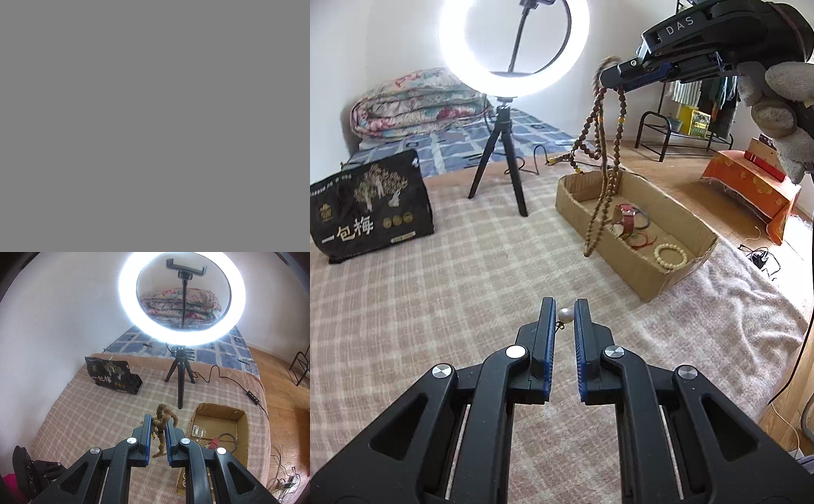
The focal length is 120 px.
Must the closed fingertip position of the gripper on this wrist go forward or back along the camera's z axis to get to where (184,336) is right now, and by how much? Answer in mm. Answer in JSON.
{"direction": "forward", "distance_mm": 127}

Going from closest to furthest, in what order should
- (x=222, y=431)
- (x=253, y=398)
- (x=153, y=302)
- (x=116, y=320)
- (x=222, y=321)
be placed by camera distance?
(x=222, y=321), (x=222, y=431), (x=253, y=398), (x=116, y=320), (x=153, y=302)

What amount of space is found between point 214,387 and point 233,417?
14.8 centimetres

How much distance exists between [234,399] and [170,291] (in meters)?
0.963

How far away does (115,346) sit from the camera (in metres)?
0.787

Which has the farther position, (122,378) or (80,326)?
(80,326)

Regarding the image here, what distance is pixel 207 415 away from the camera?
0.351 meters

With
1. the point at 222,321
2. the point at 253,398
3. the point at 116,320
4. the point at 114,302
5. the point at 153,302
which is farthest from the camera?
the point at 153,302

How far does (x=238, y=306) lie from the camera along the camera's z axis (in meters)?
0.154

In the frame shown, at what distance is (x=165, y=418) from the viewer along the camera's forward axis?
114 millimetres

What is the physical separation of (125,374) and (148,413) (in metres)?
0.151

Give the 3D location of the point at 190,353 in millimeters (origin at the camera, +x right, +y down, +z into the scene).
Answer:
(192, -180, 618)

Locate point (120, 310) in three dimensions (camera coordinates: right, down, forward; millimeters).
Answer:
(-290, -620, 796)

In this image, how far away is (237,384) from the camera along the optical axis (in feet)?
1.402

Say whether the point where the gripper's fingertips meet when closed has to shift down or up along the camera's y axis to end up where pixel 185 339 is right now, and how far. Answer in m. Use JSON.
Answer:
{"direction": "up", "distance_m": 0.148}

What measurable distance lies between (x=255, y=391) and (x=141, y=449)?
0.548 m

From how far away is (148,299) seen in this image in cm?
84.2

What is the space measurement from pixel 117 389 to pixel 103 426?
0.161 meters

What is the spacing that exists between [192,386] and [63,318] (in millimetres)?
713

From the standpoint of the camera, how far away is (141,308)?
0.217 m

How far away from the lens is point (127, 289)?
0.171 m

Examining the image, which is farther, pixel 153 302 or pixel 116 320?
pixel 153 302

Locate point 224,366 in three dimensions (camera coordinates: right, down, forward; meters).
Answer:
(0.344, -0.100, 0.523)

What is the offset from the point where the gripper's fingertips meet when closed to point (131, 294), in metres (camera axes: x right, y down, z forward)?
(-0.050, -0.222, 0.052)

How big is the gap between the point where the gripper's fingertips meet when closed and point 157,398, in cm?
30.5

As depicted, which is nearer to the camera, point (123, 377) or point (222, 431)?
point (222, 431)

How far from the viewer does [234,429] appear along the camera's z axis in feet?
1.001
